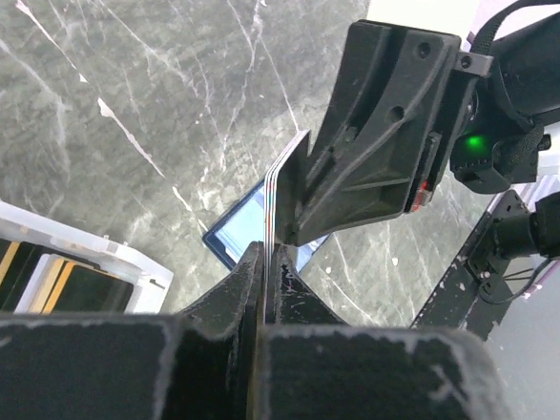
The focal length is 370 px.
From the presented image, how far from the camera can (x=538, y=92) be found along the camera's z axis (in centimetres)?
22.7

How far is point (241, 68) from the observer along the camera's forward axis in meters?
0.455

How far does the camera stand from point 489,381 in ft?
0.102

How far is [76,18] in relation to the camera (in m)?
0.379

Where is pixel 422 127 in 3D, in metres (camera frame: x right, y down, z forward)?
(0.076, -0.044, 0.198)

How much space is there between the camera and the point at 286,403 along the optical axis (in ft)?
0.098

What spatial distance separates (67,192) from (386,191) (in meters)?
0.283

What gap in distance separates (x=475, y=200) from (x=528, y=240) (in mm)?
98

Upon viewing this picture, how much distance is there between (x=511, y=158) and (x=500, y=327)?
379 mm

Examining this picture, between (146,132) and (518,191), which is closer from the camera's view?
(146,132)

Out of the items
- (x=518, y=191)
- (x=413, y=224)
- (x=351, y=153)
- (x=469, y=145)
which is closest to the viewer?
(x=351, y=153)

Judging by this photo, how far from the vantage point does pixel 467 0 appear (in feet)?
0.614

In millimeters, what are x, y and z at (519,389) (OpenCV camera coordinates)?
(353, 265, 541)

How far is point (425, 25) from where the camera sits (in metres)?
0.192

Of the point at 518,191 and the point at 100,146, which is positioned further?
the point at 518,191

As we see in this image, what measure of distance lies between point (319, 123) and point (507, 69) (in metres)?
0.274

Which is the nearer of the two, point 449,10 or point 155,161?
point 449,10

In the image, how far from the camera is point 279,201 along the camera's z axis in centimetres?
15.5

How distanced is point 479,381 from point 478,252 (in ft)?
1.974

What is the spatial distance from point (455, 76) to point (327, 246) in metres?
0.282

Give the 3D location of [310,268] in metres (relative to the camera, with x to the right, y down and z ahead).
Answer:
(0.036, 0.068, 0.435)

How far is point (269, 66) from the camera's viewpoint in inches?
18.68

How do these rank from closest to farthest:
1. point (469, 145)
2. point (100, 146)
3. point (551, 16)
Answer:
point (551, 16)
point (469, 145)
point (100, 146)
